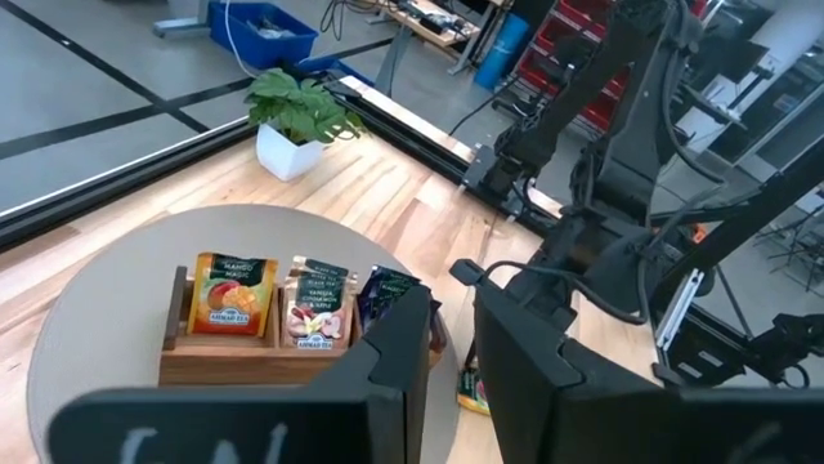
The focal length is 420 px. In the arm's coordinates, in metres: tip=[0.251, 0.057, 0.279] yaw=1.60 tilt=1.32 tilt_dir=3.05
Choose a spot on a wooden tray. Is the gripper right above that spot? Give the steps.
Wooden tray: pixel (204, 360)
Going straight down, the gripper lands: below the picture
Gap right in the picture ≈ -0.078 m
Gap up in the picture ≈ 0.122 m
Picture right, in the arm's axes = (cos(yaw), sin(yaw)) = (cos(1.60), sin(1.60)) = (-0.029, 1.000)
Picture up, in the arm's axes = (-sin(yaw), cos(yaw)) = (-1.000, -0.029)
Move = gap right × picture right + gap up × picture up = -0.078 × (-0.029, 1.000) + 0.122 × (-1.000, -0.029) = (-0.120, -0.082) m
Target = tip + move = (0.251, 0.057) + (-0.120, -0.082) = (0.131, -0.025) m
Length of the move = √((-0.120)² + (-0.082)²) = 0.145 m
Lined up (within 0.02 m)? 0.145 ≥ 0.02, so no
